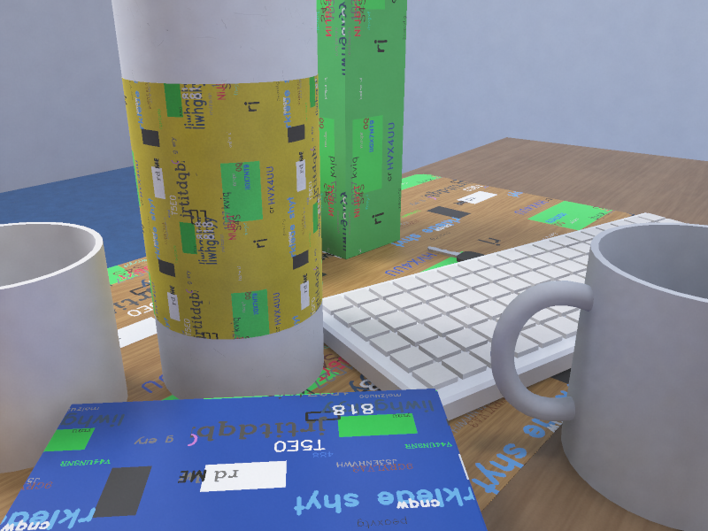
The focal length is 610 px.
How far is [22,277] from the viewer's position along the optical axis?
317 mm

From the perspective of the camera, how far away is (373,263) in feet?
1.579

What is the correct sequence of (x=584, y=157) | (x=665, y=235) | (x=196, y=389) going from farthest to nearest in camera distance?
1. (x=584, y=157)
2. (x=196, y=389)
3. (x=665, y=235)

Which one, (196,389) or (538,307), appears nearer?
(538,307)

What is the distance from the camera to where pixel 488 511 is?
9.49 inches

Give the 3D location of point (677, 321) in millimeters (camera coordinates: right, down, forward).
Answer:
(110, 19, 208)

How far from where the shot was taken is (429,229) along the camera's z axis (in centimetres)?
55.7

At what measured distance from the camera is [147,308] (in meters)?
0.407

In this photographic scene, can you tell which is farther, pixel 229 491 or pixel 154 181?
pixel 154 181

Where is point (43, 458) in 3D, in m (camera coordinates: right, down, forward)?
(-0.115, 0.072, 0.228)

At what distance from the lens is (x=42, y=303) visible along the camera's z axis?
246mm

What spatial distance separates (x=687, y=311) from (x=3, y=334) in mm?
251

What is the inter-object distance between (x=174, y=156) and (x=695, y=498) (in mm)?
242

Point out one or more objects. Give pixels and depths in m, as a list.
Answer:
- mug (630, 370): 0.225 m
- key (456, 254): 0.492 m

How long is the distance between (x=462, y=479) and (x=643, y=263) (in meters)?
0.138

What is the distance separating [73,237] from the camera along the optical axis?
0.306 meters

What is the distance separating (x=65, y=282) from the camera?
0.252 m

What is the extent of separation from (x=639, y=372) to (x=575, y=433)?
51mm
